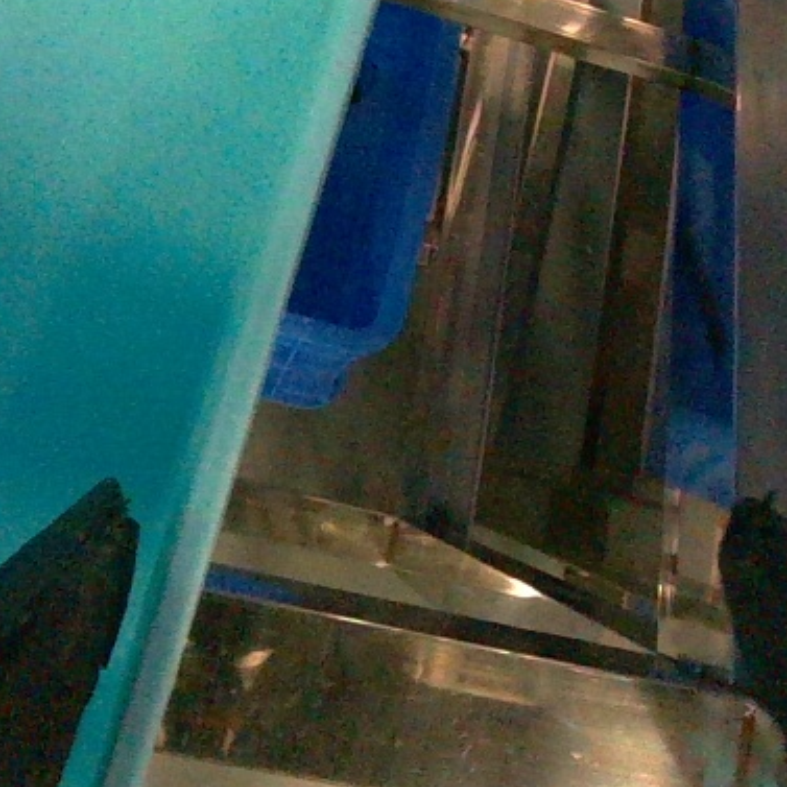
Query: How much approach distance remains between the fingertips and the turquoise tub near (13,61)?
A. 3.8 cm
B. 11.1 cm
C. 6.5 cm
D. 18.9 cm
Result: B
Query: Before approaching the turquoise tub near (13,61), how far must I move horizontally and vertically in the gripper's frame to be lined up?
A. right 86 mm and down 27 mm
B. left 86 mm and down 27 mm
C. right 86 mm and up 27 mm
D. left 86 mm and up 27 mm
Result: D
